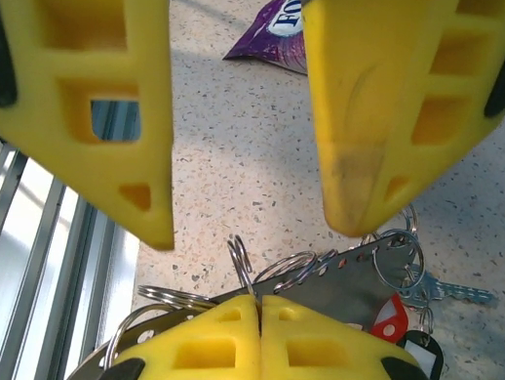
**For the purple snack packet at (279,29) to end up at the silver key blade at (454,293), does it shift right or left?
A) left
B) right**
B

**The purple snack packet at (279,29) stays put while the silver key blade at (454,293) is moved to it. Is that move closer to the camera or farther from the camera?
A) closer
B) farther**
B

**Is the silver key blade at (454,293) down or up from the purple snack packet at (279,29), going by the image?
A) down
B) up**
A

